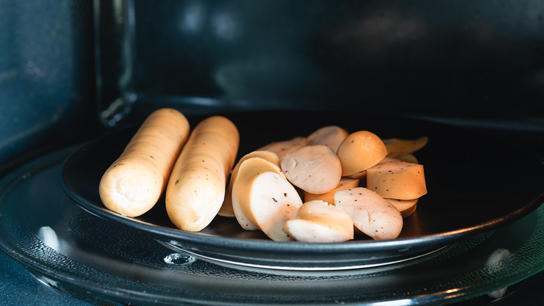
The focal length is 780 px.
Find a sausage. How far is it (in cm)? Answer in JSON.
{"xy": [144, 164], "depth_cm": 35.8}
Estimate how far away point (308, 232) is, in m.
0.318
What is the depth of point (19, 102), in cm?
45.8
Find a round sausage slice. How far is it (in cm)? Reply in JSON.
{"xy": [313, 168], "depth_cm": 37.0}
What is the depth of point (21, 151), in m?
0.462
